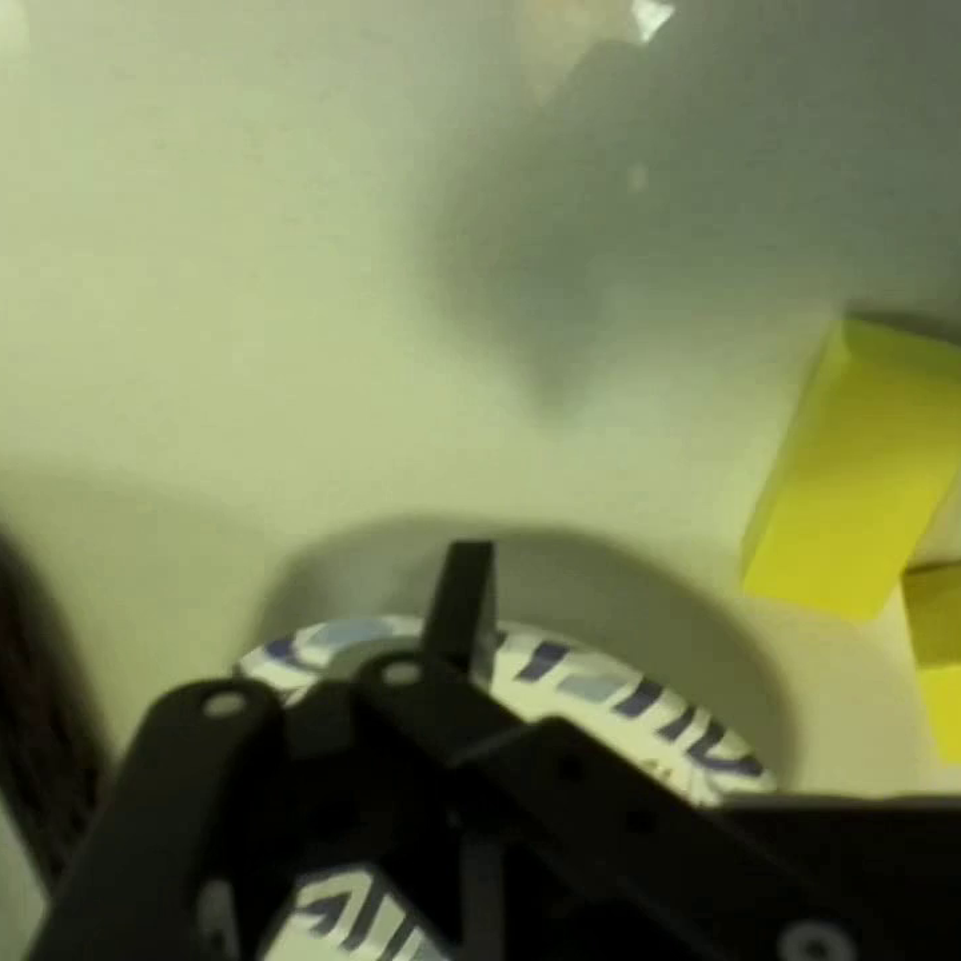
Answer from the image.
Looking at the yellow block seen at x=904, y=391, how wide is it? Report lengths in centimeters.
Around 3.1 cm across.
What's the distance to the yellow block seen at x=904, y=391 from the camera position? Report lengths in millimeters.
172 mm from the camera.
